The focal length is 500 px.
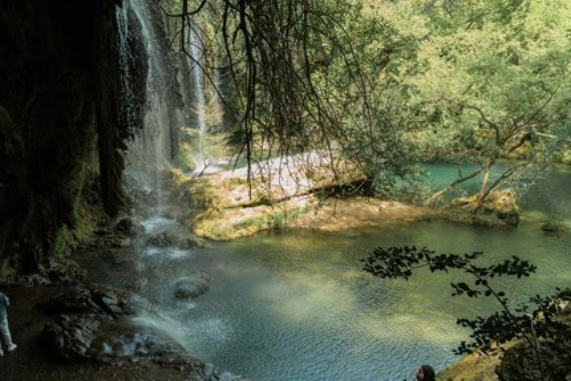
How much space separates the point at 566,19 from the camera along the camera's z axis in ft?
70.1

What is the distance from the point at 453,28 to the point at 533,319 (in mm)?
19030

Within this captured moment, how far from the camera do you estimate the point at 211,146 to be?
2164cm

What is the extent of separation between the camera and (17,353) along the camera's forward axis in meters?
7.27

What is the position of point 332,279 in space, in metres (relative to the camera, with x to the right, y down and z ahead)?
(1.18, 2.25, 12.70)

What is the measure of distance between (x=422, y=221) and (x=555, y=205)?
21.5ft

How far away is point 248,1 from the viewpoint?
2699mm

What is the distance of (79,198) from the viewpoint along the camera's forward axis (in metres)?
13.0

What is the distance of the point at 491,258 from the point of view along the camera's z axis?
14769 millimetres

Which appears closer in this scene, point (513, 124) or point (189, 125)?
point (513, 124)

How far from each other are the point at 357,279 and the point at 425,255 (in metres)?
8.74

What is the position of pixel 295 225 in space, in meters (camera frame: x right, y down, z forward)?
(0.32, 1.14, 16.51)

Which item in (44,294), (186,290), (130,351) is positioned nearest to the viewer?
(130,351)

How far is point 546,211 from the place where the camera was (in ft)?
63.4

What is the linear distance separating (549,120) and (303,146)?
15997mm

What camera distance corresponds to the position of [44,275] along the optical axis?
10.4 meters

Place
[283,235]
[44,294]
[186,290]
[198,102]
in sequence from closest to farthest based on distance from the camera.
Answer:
[44,294] → [186,290] → [283,235] → [198,102]

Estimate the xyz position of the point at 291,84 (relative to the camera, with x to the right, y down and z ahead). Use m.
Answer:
(0.03, -0.62, 2.97)

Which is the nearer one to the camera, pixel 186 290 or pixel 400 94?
pixel 186 290

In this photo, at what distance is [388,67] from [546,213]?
8.26 metres

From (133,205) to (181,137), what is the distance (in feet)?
16.5

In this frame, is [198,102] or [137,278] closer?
[137,278]

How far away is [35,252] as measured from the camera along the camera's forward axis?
34.9 ft
